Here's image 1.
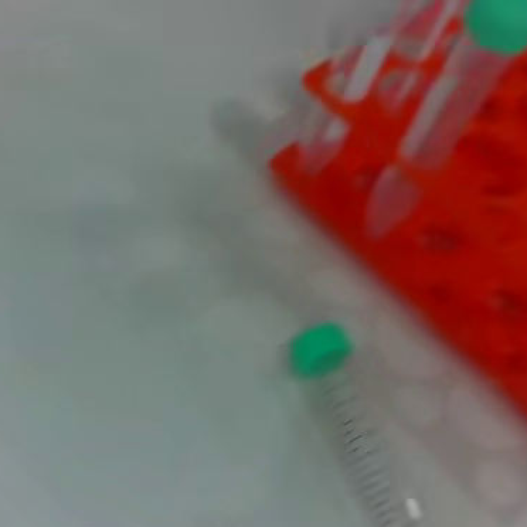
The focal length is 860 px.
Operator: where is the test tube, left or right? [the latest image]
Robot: Right.
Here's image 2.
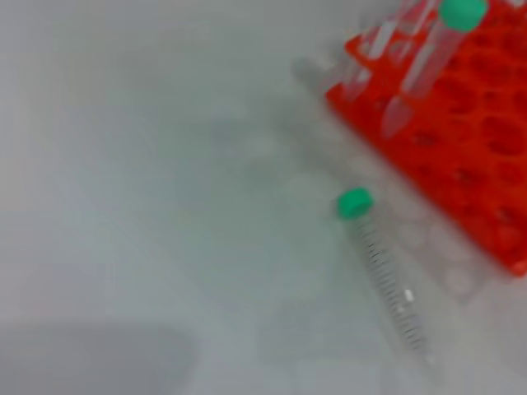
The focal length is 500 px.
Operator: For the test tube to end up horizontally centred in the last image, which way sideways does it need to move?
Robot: Left.
